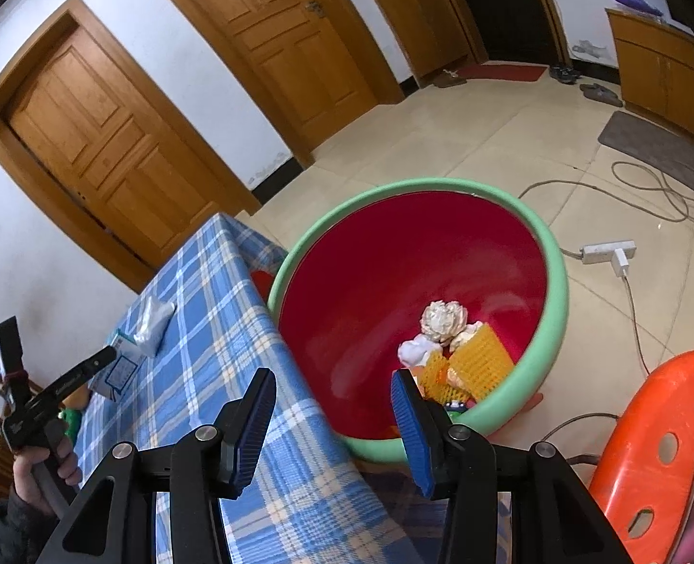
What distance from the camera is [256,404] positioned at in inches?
3.46

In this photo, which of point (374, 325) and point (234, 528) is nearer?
point (234, 528)

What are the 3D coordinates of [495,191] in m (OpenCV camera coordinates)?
(0.120, -0.074, 0.212)

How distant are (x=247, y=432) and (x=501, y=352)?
1.127 ft

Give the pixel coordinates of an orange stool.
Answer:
(656, 451)

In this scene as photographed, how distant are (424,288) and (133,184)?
1.946 m

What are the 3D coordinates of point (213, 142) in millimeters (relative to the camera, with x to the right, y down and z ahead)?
(-749, -808, 1449)

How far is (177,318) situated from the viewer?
30.7 cm

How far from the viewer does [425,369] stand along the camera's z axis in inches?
14.54

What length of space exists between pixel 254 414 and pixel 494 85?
2.234 meters

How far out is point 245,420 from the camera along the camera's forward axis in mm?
78

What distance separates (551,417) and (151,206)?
2.214 meters

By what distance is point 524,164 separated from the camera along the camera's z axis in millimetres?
961

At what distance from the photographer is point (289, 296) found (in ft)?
0.925

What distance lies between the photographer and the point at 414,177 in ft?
4.030

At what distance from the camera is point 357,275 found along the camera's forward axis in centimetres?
33.4

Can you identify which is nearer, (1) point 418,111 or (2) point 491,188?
(2) point 491,188

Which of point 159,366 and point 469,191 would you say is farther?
point 159,366
